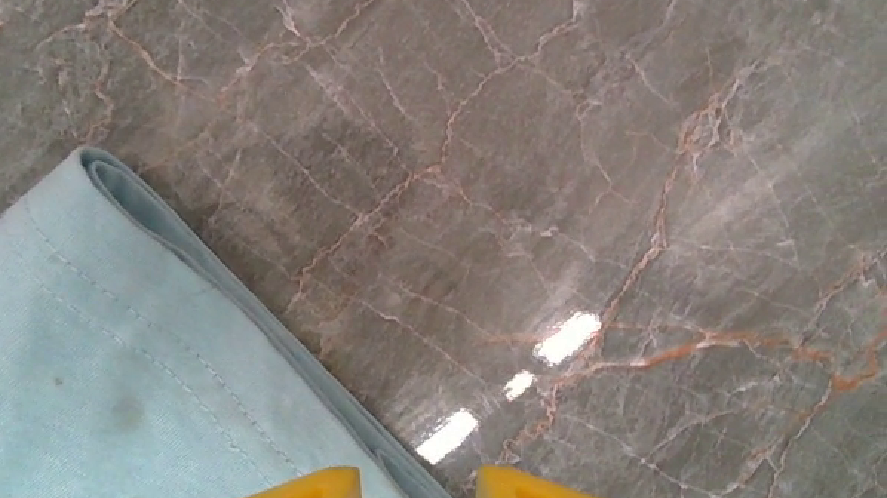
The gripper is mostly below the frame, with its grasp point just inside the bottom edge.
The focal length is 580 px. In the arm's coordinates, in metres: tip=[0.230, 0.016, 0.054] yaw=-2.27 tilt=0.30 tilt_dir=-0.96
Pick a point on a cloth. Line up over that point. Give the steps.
Cloth: at (123, 392)
Spot straight below the gripper: (405, 392)
Gap right in the image ≈ -0.064 m
Gap up in the image ≈ 0.004 m
Image right, in the arm's axes = (cos(yaw), sin(yaw)) = (cos(-2.27), sin(-2.27)) = (-0.644, -0.765)
Image up, in the arm's axes = (-sin(yaw), cos(yaw)) = (0.765, -0.644)
Move = gap right · image right + gap up · image up = -0.064 · (-0.644, -0.765) + 0.004 · (0.765, -0.644) = (0.044, 0.046) m
Goal = tip + move = (0.230, 0.016) + (0.044, 0.046) = (0.274, 0.062) m
Length of the move = √(0.044² + 0.046²) = 0.064 m
Lined up before moving (within 0.02 m)? 0.064 ≥ 0.02, so no
